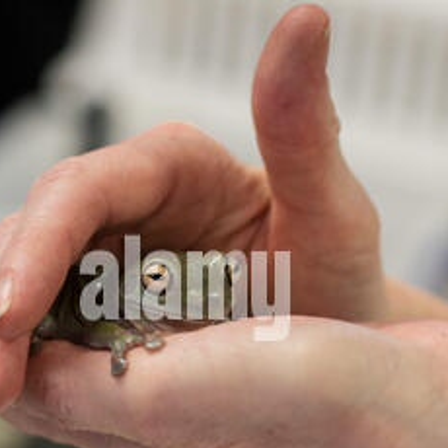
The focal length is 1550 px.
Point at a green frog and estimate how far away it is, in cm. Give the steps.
Pixel: (143, 306)
Edge pixels: (34, 334), (234, 281)
Span in the image = sqrt((234 - 34)^2 + (334 - 281)^2) = 207 px
True span: about 6.2 cm
Distance from the camera = focal length * true span / span in the image = 1550 * 6.2 / 207 = 46.4 cm
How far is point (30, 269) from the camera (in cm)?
42.9
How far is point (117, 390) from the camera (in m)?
0.43
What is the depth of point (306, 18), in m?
0.45
